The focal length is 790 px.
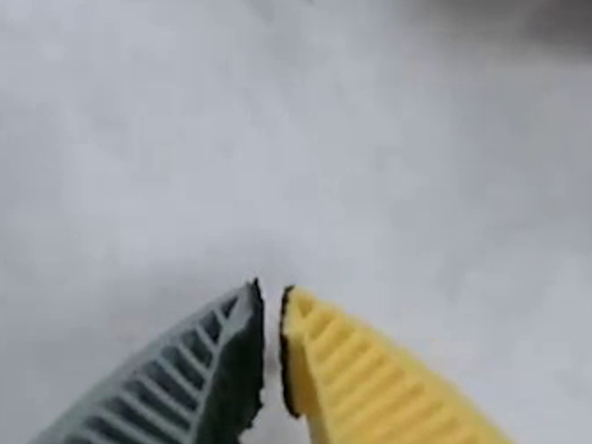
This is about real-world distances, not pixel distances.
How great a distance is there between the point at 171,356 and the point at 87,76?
6.6 centimetres

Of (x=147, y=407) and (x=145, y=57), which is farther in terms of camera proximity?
(x=145, y=57)

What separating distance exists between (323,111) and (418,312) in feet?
0.130

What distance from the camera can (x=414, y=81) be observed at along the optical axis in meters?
0.140

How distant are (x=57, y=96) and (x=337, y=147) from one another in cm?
5.5

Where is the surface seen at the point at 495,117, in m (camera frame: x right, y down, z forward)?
(0.035, -0.018, 0.137)

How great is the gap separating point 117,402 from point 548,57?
91 mm

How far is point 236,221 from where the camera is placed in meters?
0.145

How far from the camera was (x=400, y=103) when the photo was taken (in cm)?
14.1

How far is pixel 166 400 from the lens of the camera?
101 millimetres

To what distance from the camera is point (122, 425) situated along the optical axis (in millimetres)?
97

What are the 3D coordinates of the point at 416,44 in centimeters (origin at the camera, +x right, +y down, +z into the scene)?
(2.2, -3.2, 14.0)

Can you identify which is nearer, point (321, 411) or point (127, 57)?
point (321, 411)

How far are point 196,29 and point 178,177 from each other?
2.8cm

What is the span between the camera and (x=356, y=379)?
4.25 inches

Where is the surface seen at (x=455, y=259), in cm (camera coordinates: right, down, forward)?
(2.8, 0.7, 13.7)

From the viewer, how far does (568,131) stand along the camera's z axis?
0.444ft

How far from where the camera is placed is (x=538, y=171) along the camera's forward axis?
136mm

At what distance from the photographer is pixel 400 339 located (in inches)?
5.45

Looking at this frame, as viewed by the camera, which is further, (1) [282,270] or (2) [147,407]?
(1) [282,270]
